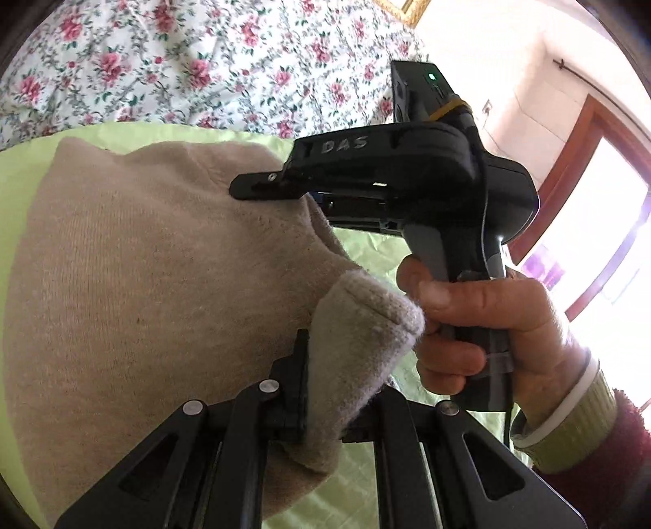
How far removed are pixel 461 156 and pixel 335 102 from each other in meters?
0.47

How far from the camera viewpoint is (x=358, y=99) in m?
0.46

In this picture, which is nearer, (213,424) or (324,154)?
(213,424)

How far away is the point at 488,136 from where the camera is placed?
3.908 ft

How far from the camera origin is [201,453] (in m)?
0.05

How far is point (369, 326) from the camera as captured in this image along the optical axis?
0.07 m

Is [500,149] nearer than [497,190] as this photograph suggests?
No

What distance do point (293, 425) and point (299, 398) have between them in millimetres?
11

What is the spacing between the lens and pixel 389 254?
11.98 inches

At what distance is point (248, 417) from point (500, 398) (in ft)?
0.40

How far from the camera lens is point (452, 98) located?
0.322ft

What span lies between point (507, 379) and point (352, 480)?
0.376 ft

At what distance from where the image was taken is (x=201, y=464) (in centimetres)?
5.1

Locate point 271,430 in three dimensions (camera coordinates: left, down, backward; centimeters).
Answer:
(1.5, 4.9, -6.6)

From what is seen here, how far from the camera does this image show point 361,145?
92 mm

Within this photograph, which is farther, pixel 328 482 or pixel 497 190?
pixel 328 482

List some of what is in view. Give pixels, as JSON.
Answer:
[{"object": "beige garment", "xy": [142, 252]}]

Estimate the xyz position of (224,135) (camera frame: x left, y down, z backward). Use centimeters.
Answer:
(15.0, -21.6, -32.9)
